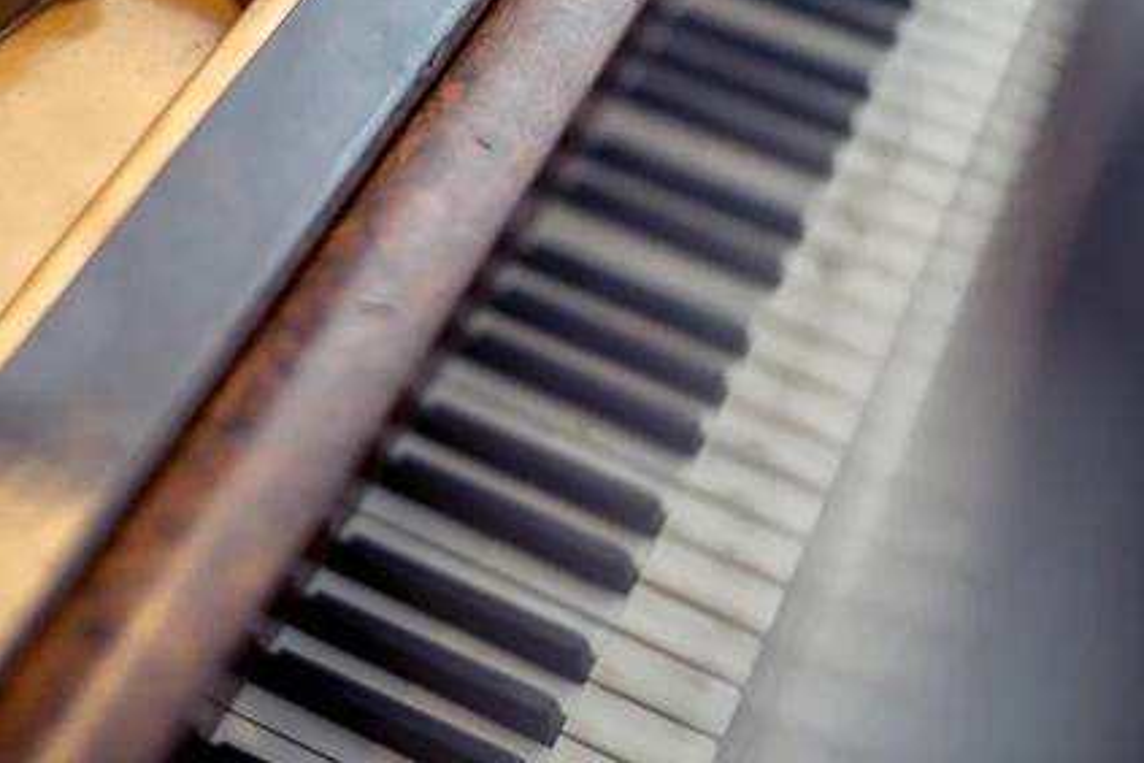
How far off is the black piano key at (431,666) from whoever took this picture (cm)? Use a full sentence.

The black piano key at (431,666) has a depth from the camera of 78.8 cm.

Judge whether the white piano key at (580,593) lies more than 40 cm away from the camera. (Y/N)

Y

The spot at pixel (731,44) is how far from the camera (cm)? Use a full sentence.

Along the camera's viewing axis, the spot at pixel (731,44) is 95.9 cm out.

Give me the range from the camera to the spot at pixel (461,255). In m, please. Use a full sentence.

In camera coordinates, the spot at pixel (461,255) has a depth of 0.738 m.

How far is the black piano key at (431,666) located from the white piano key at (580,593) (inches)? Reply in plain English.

Straight-line distance, the black piano key at (431,666) to the white piano key at (580,593): 2.3 in.

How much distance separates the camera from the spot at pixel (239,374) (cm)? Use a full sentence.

From where the picture was taken, the spot at pixel (239,374) is about 70.4 cm away.

